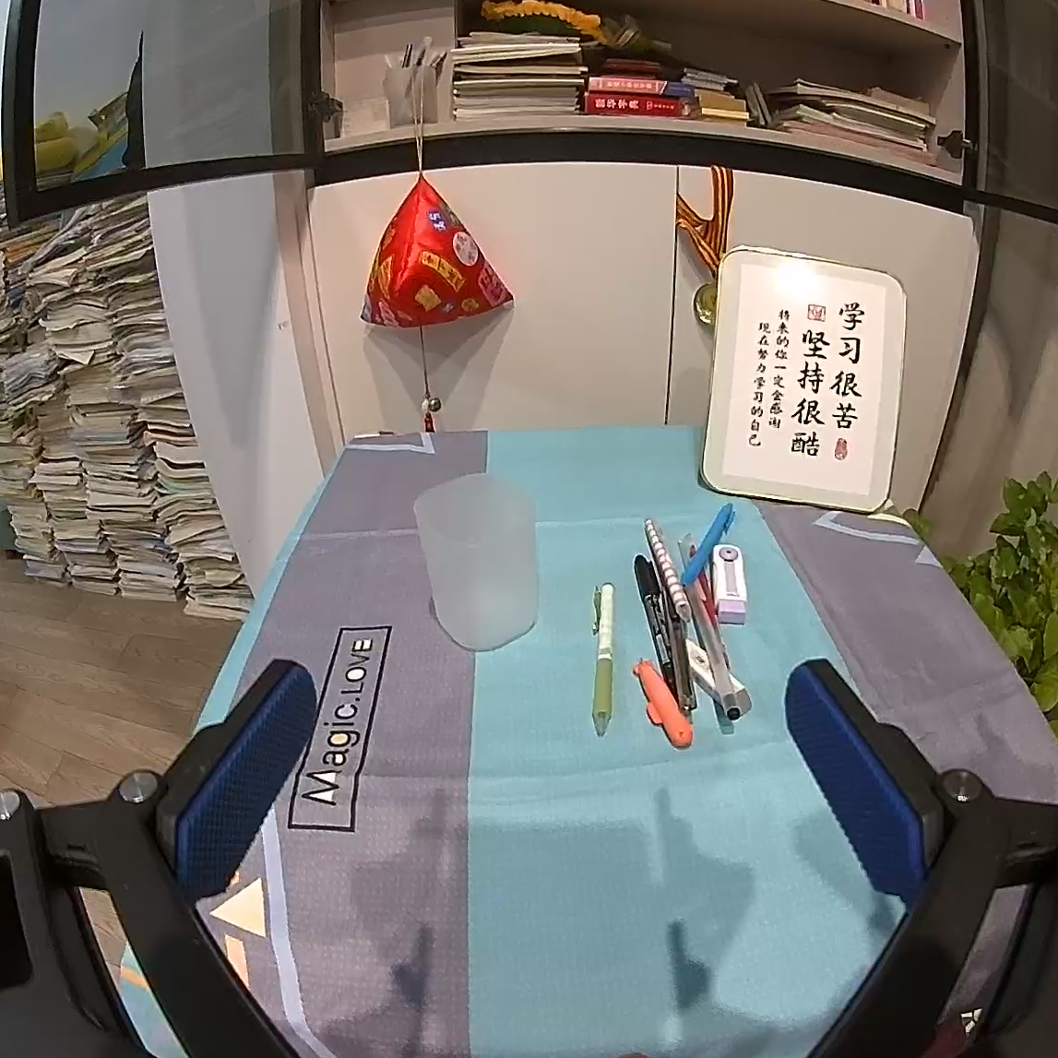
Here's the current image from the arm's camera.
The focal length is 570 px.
Query: If this photo were printed on clear film and viewed from the front, would the frosted cup be on the left or right of the white eraser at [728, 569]?
Result: Left
Query: Would the camera flash's light be stronger by the time it reached the frosted cup than at the blue pen at [728, 511]?
Result: Yes
Query: From the camera's view, is it untrue that the white eraser is not to the left of the frosted cup?
Result: No
